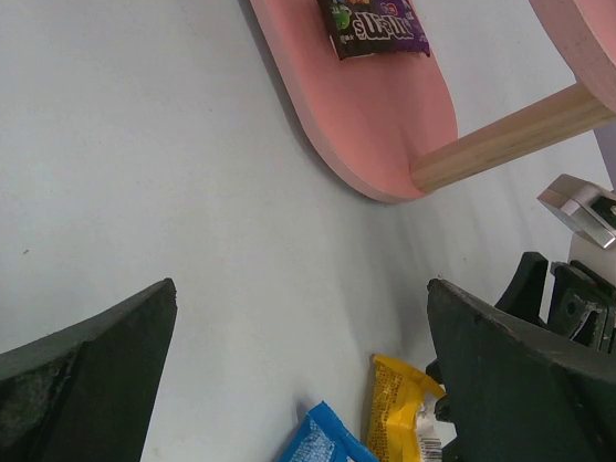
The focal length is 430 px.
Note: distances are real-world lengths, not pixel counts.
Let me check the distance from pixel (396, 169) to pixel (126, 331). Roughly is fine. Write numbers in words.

twenty-seven centimetres

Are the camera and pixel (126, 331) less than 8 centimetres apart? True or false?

false

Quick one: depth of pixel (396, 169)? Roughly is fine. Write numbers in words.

thirty-four centimetres

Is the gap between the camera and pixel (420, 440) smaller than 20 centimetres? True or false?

false

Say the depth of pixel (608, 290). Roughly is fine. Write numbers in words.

twenty-six centimetres

